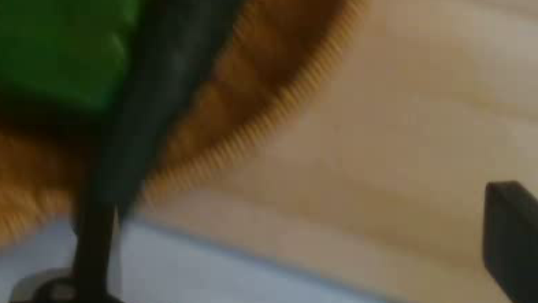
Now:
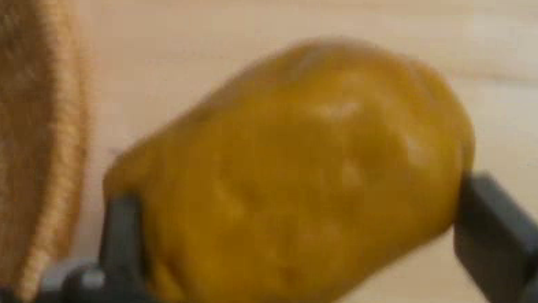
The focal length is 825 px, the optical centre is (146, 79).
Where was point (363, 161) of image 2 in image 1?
out of view
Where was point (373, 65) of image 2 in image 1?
out of view
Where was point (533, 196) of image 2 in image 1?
out of view
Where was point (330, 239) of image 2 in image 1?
out of view
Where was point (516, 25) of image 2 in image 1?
out of view
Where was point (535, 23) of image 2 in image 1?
out of view
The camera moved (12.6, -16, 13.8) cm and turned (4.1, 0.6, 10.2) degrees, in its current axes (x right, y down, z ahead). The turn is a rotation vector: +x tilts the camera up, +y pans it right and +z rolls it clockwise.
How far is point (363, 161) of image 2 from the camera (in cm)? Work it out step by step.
Same point in image 1: out of view, so can't triangulate
Depth by eye ~ 15.7 cm
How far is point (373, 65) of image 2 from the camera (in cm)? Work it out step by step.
Same point in image 1: out of view, so can't triangulate
Depth by eye ~ 16.5 cm
